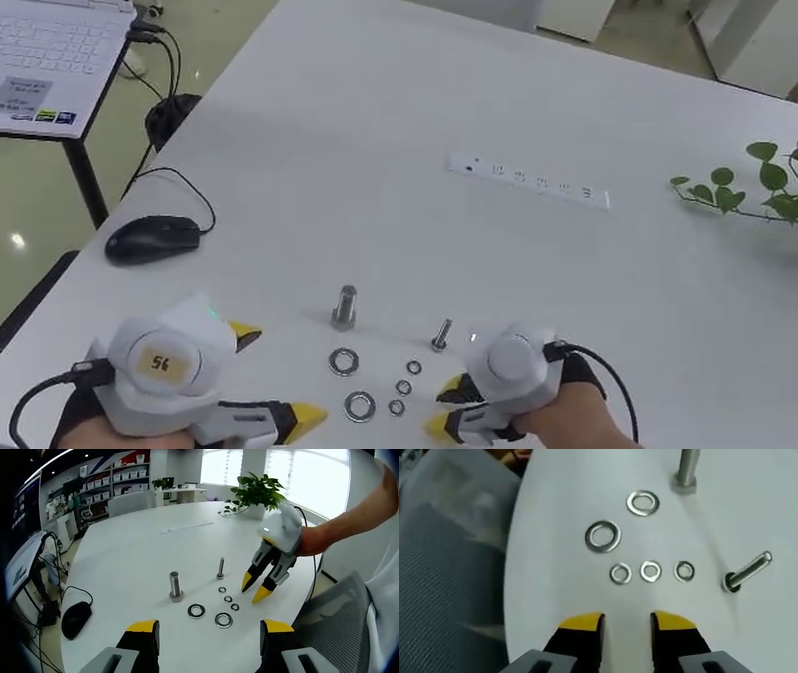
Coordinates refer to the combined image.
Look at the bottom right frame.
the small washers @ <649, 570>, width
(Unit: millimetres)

Probably around 19 millimetres.

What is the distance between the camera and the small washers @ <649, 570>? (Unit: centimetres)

Depth: 15 centimetres.

